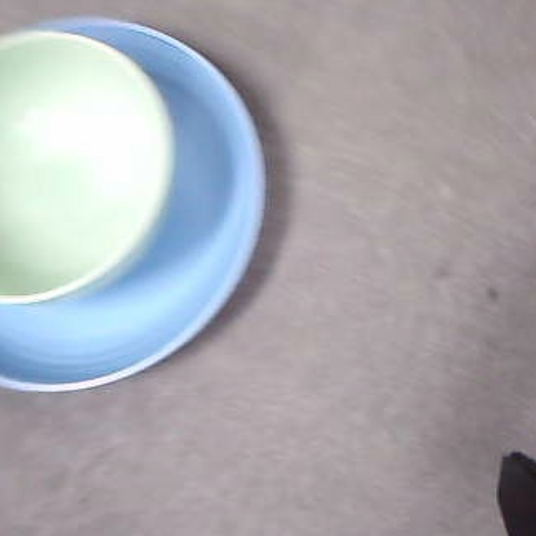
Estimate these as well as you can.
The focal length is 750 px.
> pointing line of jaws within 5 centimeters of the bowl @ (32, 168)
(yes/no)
no
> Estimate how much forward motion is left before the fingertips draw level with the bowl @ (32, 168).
28.9 centimeters
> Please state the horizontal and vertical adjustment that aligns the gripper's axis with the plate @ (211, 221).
left 0.7 centimeters; down 2.7 centimeters
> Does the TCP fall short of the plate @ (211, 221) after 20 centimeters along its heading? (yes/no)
yes
